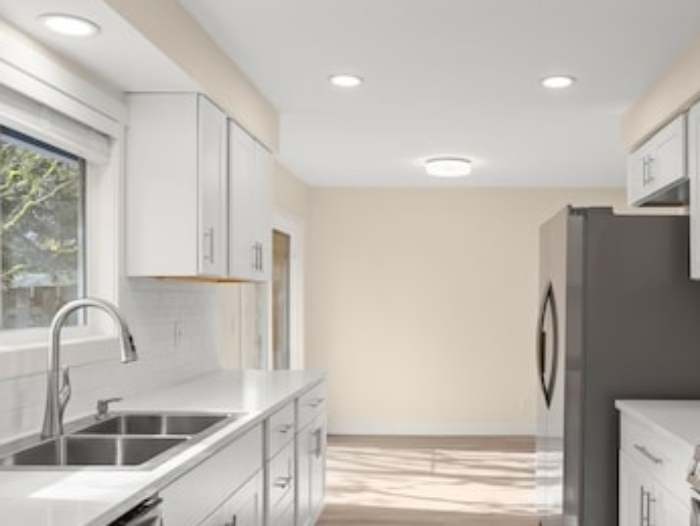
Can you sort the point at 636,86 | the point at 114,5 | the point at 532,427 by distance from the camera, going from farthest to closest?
1. the point at 532,427
2. the point at 636,86
3. the point at 114,5

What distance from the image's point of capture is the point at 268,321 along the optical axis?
652cm

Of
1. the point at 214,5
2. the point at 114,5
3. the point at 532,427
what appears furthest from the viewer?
the point at 532,427

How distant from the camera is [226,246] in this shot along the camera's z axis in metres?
3.76

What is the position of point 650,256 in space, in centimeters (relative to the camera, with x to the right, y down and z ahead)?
(132, -3, 342)

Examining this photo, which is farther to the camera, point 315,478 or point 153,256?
point 315,478

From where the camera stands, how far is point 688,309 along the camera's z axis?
3.38 metres

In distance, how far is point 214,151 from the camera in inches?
142

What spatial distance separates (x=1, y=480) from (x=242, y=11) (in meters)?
1.84

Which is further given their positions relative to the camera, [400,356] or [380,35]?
[400,356]

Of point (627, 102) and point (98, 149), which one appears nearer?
point (98, 149)

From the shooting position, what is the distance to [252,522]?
113 inches

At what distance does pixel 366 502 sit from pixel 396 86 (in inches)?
99.6

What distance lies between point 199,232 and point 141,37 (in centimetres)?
94

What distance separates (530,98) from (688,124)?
40.0 inches

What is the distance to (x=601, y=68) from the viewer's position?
3591 millimetres

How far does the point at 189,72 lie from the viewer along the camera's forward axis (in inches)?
123

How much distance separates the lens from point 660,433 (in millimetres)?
2703

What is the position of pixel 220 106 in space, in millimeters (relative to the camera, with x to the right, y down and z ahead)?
(-552, -675, 3600)

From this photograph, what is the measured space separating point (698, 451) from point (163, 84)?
7.77 feet

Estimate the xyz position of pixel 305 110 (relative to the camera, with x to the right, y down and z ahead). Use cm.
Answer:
(-24, -84, 456)

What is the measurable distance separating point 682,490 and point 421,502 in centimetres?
267

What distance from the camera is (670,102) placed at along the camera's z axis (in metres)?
3.50
